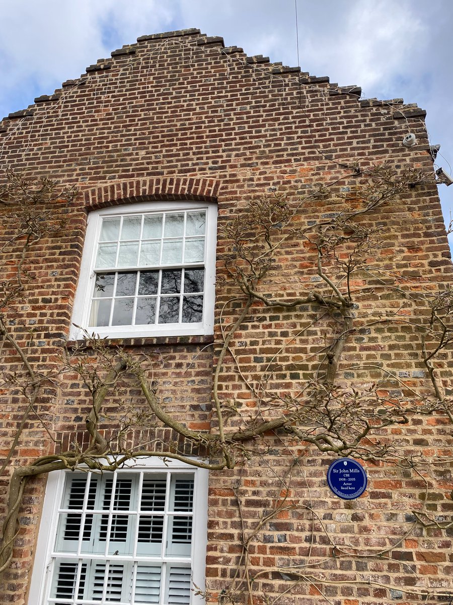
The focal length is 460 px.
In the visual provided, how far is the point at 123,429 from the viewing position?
12.8ft

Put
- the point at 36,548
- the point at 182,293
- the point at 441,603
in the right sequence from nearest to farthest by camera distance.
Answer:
1. the point at 441,603
2. the point at 36,548
3. the point at 182,293

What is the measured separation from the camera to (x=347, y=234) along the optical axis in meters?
4.96

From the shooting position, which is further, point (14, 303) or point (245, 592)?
point (14, 303)

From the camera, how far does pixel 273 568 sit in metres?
3.78

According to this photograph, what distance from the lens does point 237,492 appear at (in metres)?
4.06

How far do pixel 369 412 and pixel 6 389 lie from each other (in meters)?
3.64

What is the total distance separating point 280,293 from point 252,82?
9.98 feet

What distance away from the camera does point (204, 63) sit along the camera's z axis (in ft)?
20.6

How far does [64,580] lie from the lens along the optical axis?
4.22 metres

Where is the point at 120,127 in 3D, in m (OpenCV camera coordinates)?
(-1.41, -2.31, 6.07)

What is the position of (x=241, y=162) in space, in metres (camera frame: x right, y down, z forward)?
(0.19, -1.69, 5.54)

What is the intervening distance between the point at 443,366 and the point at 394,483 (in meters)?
1.16

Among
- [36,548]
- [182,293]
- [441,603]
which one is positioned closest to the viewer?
[441,603]

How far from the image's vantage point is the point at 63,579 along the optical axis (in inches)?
167

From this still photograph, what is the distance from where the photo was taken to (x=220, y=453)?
4188 millimetres

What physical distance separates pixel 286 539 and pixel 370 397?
1.44 meters

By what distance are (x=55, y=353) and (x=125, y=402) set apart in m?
0.95

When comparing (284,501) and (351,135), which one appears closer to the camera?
(284,501)

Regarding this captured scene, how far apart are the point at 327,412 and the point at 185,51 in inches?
212

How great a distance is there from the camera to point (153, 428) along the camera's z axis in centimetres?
442

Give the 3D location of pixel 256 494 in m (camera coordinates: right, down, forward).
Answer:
(0.27, 1.69, 4.04)

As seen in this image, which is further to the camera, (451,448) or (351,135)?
(351,135)
